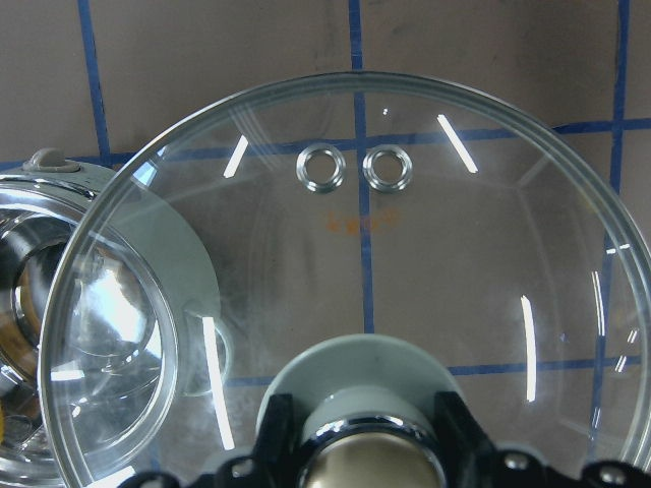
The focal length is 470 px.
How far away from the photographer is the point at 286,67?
0.42 m

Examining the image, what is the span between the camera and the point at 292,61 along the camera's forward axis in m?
0.42

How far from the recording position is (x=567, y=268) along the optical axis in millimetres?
416

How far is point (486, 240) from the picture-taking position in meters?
0.41

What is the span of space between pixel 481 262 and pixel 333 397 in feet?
1.01

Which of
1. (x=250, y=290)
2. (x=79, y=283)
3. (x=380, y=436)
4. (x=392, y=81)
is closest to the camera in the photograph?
(x=380, y=436)

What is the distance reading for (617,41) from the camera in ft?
1.35

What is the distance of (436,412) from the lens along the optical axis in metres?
0.14

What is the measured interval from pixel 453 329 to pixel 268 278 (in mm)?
193

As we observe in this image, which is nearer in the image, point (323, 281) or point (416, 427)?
point (416, 427)

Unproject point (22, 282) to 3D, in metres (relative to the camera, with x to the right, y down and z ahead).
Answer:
(-0.282, 0.038, 0.428)

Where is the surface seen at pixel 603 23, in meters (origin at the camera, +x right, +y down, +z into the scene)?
(0.239, -0.191, 0.410)

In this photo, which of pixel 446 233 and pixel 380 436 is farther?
pixel 446 233

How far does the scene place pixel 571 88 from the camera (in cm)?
42.2

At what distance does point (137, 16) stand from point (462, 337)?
0.42 m

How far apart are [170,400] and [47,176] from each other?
0.18 meters

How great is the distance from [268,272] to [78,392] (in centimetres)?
18.9

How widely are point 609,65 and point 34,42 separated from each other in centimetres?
51.8

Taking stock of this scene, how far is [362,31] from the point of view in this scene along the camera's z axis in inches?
16.36

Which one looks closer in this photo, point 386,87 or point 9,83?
point 386,87

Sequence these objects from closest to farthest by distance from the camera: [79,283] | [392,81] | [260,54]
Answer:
[392,81] → [79,283] → [260,54]

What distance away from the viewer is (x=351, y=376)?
151 mm

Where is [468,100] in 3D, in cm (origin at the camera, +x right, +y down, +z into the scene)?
(5.8, -6.0, 19.9)
